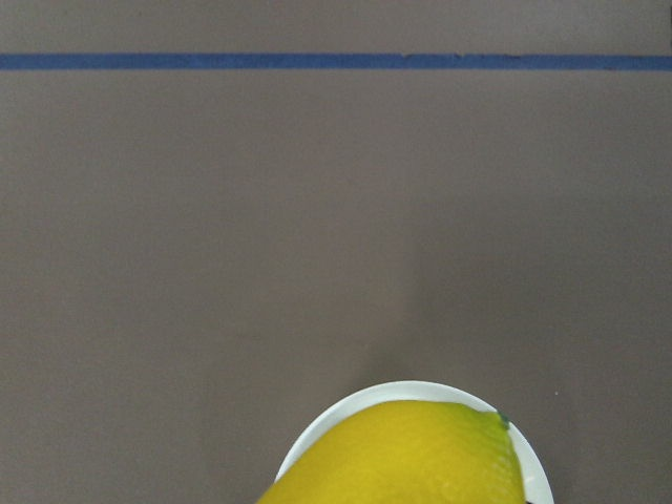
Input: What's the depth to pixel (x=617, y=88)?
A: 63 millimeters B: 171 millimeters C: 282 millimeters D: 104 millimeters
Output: C
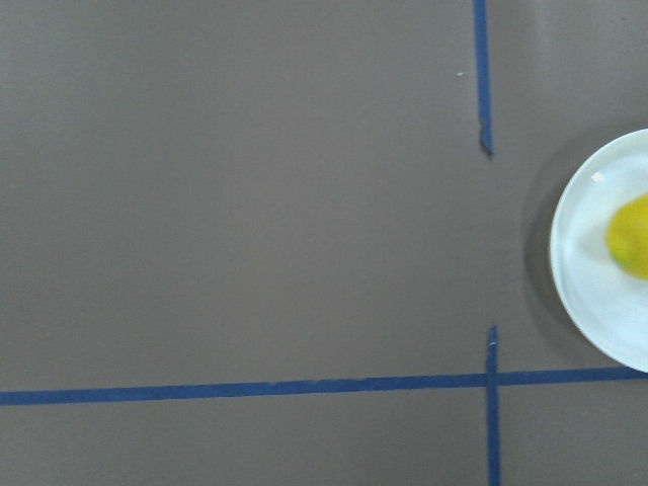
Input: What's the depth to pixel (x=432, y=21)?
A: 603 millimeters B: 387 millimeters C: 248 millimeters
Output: B
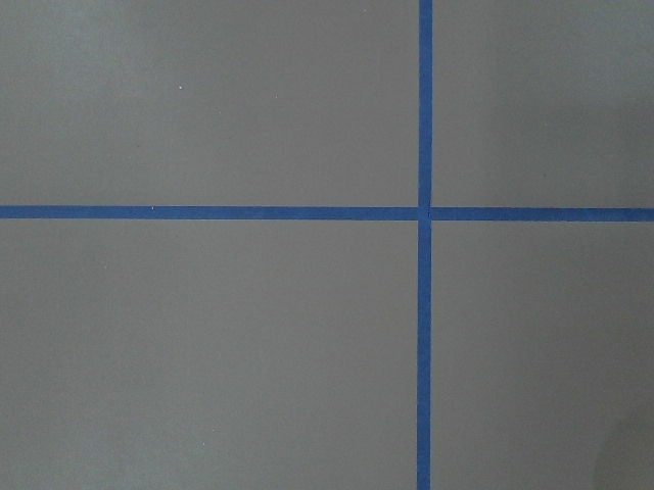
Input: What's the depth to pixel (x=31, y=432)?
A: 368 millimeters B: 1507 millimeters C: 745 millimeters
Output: A
